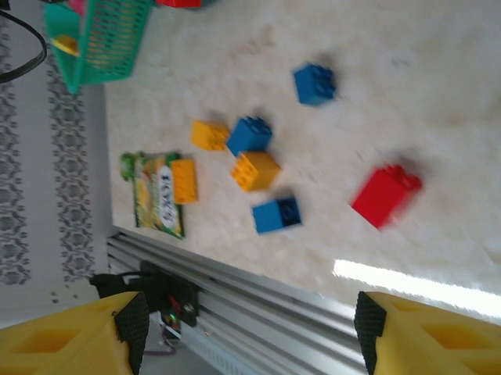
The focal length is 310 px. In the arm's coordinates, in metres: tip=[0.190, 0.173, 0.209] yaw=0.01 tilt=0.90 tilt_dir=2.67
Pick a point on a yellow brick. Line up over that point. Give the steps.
Yellow brick: at (183, 168)
Where the gripper would land: (450, 223)
Offset right in the picture ≈ -0.336 m
Offset up in the picture ≈ 0.040 m
Picture right, in the arm's axes = (cos(yaw), sin(yaw)) = (cos(0.01), sin(0.01)) = (1.000, 0.010)
Picture up, in the arm's axes = (-sin(yaw), cos(yaw)) = (-0.010, 1.000)
Move = offset right × picture right + offset up × picture up = -0.336 × (1.000, 0.010) + 0.040 × (-0.010, 1.000) = (-0.336, 0.037) m
Target = tip + move = (0.190, 0.173) + (-0.336, 0.037) = (-0.146, 0.210) m
Length of the move = √((-0.336)² + 0.037²) = 0.338 m
Lined up before moving (within 0.02 m)? 0.338 ≥ 0.02, so no
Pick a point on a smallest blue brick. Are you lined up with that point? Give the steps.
Smallest blue brick: at (315, 89)
Where the gripper would land: (450, 223)
Offset right in the picture ≈ -0.097 m
Offset up in the picture ≈ 0.109 m
Picture right, in the arm's axes = (cos(yaw), sin(yaw)) = (cos(0.01), sin(0.01)) = (1.000, 0.010)
Picture up, in the arm's axes = (-sin(yaw), cos(yaw)) = (-0.010, 1.000)
Move = offset right × picture right + offset up × picture up = -0.097 × (1.000, 0.010) + 0.109 × (-0.010, 1.000) = (-0.098, 0.108) m
Target = tip + move = (0.190, 0.173) + (-0.098, 0.108) = (0.092, 0.281) m
Length of the move = √((-0.098)² + 0.108²) = 0.146 m
Lined up (within 0.02 m)? 0.146 ≥ 0.02, so no
